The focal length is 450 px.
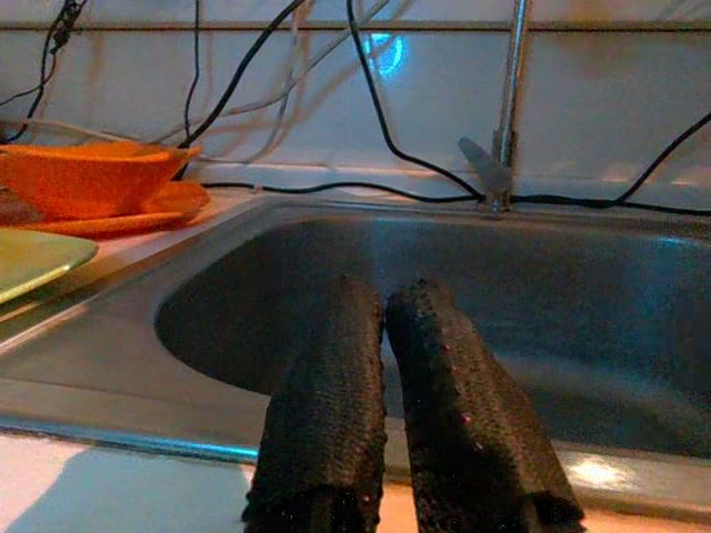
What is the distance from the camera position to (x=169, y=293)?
246mm

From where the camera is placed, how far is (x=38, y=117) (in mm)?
597

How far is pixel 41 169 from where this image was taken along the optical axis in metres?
0.347

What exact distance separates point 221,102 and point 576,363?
467 mm

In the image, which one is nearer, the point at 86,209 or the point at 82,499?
the point at 82,499

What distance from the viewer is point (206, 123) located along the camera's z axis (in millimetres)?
504

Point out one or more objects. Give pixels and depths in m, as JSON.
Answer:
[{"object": "tap", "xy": [507, 101], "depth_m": 0.472}]

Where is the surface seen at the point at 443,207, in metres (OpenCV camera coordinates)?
(0.104, -0.060, 0.499)

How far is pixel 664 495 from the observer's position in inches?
4.07

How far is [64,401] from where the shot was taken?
0.141 metres

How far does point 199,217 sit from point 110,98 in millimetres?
261

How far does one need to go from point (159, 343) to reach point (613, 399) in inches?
16.61

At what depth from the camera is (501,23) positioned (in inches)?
18.58

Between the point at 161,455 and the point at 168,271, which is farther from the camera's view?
the point at 168,271

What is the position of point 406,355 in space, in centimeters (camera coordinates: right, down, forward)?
(1.0, 1.7, 7.9)

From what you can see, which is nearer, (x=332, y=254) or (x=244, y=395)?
(x=244, y=395)

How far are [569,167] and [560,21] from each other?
153 millimetres

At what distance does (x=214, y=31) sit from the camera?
52.9 cm
